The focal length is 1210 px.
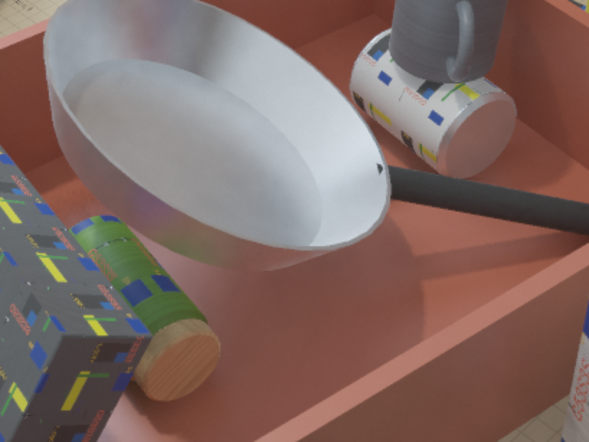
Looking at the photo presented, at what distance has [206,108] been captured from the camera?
814 mm

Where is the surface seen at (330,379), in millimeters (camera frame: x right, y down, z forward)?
(22, 100, 771)

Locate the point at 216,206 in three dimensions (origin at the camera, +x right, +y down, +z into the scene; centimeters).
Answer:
(-4.8, -0.9, 74.0)

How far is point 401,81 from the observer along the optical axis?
0.88 m

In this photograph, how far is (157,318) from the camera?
2.397 feet

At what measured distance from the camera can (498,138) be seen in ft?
2.90

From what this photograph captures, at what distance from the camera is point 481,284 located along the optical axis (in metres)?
0.82

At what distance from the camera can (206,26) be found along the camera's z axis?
834mm

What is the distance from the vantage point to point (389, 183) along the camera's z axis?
2.558 ft

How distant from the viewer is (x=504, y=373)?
0.69m
